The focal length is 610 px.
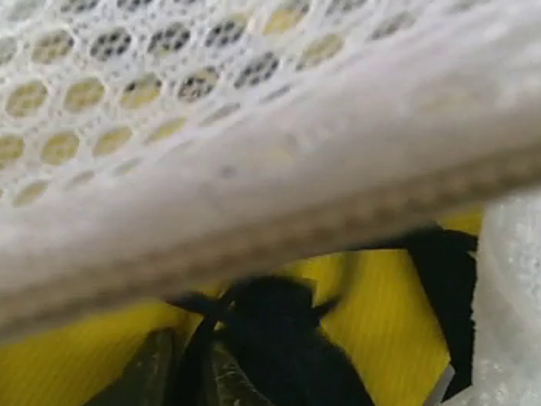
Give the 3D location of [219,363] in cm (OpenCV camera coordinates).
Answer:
(-1.0, 3.3, 12.0)

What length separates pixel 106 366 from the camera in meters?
0.132

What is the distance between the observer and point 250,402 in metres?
0.098

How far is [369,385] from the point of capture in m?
0.143

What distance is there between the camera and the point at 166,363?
11.8 centimetres

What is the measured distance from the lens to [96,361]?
0.431 feet

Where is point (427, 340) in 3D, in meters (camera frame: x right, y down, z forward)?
(0.039, 0.035, 0.153)

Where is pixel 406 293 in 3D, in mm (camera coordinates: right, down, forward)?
(34, 23, 156)

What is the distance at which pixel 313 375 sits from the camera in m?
0.138

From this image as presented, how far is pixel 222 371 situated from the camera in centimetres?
11.4

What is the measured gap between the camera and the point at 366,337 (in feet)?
0.484

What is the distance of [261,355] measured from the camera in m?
0.136

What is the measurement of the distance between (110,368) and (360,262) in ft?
0.218
